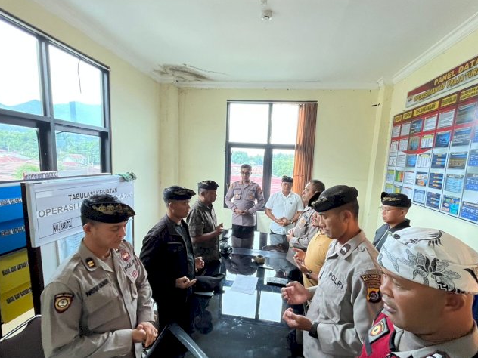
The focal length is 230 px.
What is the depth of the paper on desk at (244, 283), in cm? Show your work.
Endpoints: (233, 281), (256, 286)
True size ≈ 18.1 cm
Size in the image = √((256 − 233)² + (286 − 281)²) = 24 px
Depth = focal length × true size / size in the image = 230 × 18.1 / 24 = 173.5 cm
